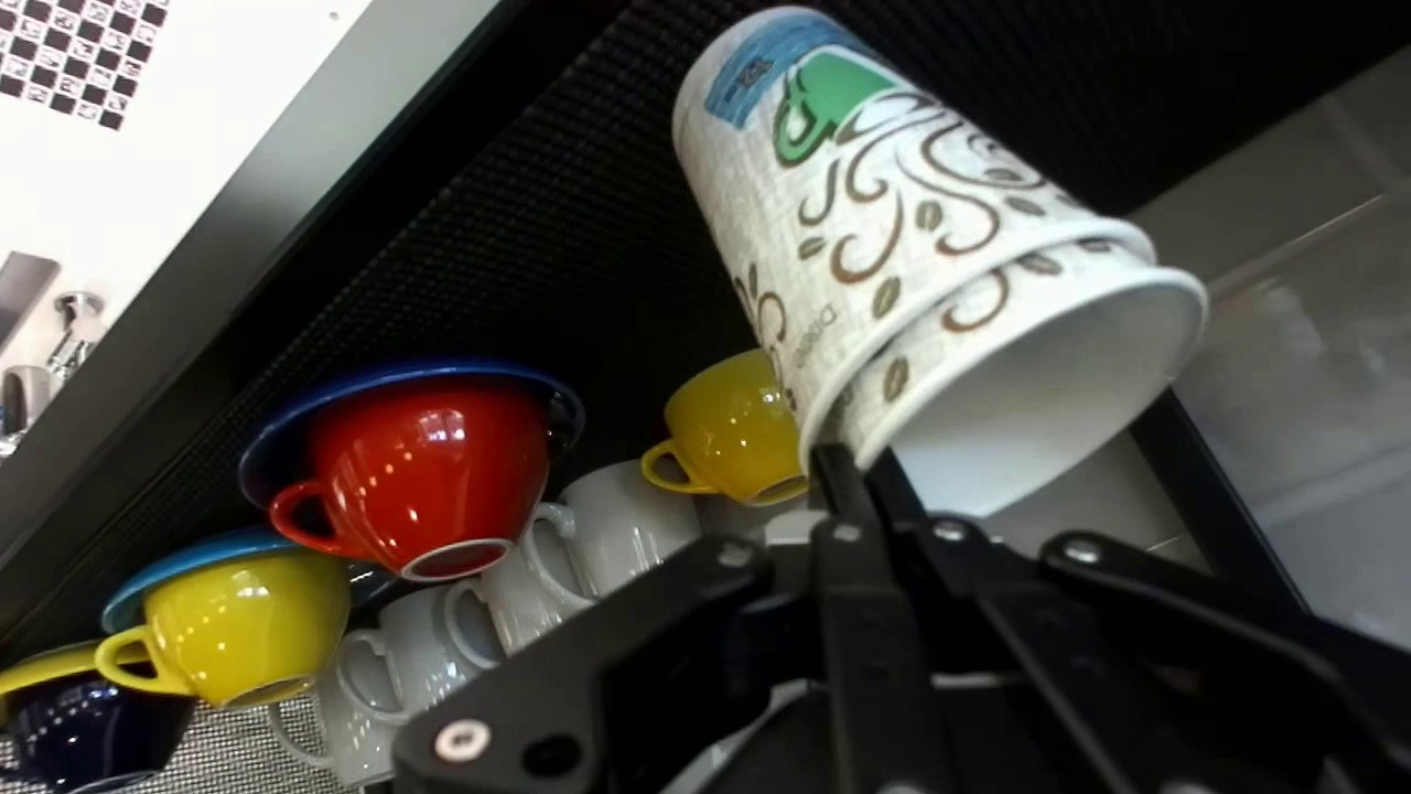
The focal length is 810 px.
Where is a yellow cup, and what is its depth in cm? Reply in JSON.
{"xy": [732, 431], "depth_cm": 40.5}
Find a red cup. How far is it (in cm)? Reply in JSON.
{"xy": [431, 475], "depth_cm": 30.1}
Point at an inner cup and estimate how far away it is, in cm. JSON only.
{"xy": [1048, 385], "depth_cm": 19.8}
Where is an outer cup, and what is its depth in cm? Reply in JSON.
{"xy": [859, 188], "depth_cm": 17.0}
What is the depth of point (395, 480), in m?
0.300
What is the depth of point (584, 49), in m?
0.206
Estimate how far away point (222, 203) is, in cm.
26.3
